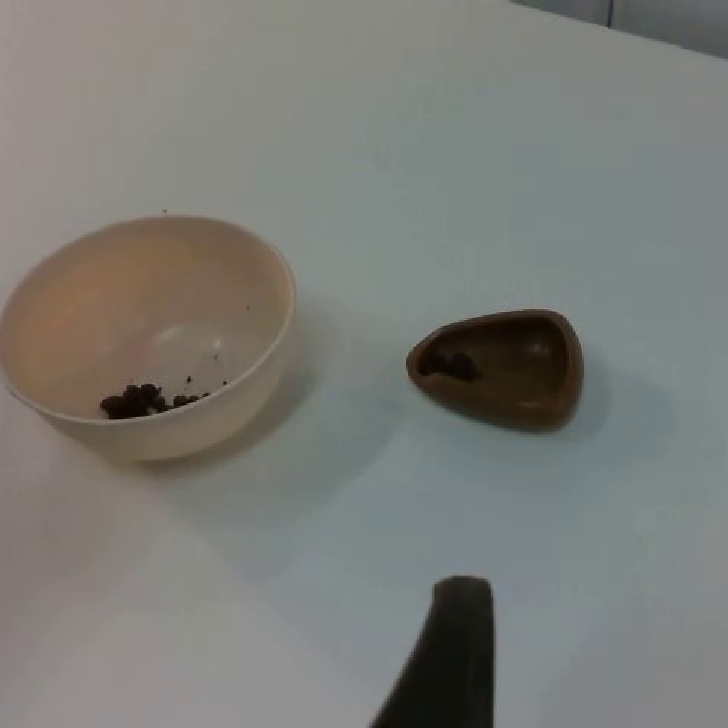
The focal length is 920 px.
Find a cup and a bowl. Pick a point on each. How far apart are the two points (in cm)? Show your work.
Cup: pixel (498, 366), depth ≈ 50.7 cm
Bowl: pixel (147, 332), depth ≈ 52.7 cm
Gap in the image plane ≈ 19.9 cm
Depth gap = 52.7 − 50.7 = 2.0 cm
Distance = √(gap in the image plane² + depth gap²) = √(19.9² + 2.0²) = 20.0 cm
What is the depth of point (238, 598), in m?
0.428
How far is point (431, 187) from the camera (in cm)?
63.0
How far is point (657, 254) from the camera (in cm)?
57.7
